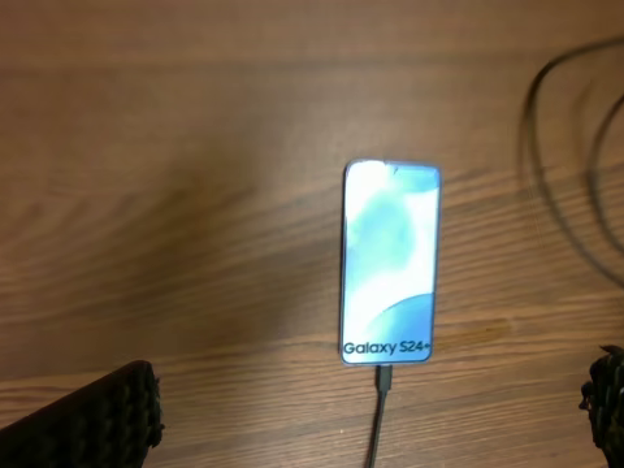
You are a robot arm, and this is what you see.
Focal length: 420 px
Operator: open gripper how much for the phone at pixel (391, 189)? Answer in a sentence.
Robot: That'd be about 74 millimeters.
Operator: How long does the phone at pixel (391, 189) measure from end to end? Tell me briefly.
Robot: About 158 millimeters, I think.
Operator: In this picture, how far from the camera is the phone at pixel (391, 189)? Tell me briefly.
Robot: Depth: 325 millimeters.
